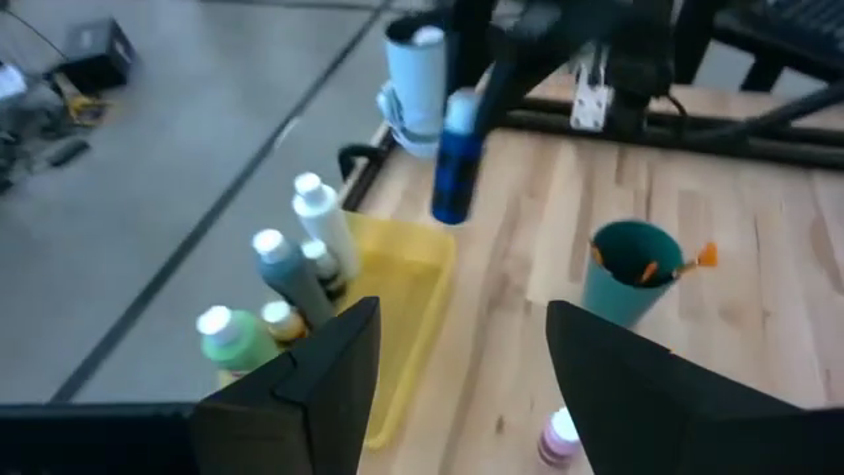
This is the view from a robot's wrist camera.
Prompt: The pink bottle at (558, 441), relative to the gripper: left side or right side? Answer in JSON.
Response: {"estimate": "right"}

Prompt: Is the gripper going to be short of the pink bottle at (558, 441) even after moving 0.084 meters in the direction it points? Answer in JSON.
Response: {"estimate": true}

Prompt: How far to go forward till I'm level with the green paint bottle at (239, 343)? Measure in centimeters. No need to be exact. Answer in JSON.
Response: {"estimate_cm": 22}

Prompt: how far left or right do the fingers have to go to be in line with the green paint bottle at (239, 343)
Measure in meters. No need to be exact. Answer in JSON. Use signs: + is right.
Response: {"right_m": -0.17}

